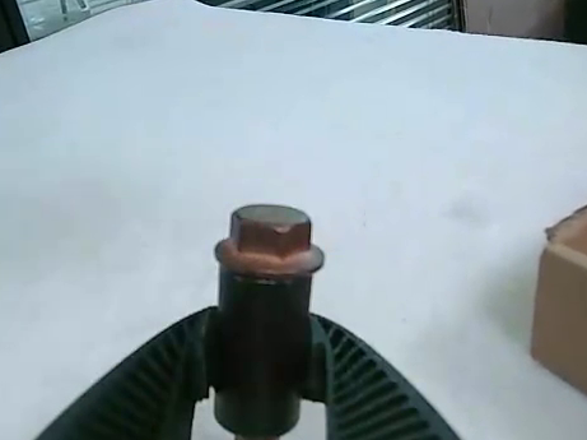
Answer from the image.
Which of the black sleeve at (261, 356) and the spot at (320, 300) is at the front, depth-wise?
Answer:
Looks like the black sleeve at (261, 356).
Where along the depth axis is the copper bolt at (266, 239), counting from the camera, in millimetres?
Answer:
The camera is 106 mm from the copper bolt at (266, 239).
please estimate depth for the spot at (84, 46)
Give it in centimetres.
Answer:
Around 54.3 cm.
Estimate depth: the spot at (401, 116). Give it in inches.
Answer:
Looks like 13.1 in.
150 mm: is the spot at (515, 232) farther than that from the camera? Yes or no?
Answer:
Yes.
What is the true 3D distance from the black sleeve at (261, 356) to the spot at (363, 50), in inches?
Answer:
Looks like 14.6 in.
